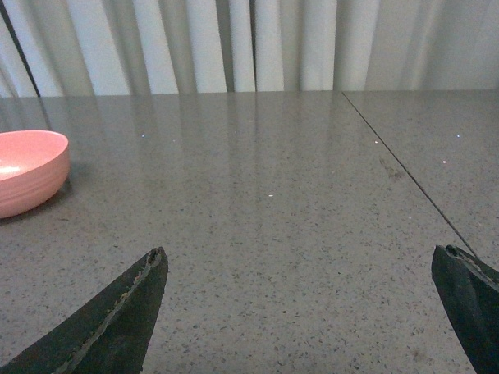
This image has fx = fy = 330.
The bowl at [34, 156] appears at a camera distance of 15 inches.
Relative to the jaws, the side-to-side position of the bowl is 11 inches to the left.
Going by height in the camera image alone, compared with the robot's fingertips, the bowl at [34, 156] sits higher.
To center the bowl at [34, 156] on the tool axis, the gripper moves 11 inches to the left and 4 inches down.
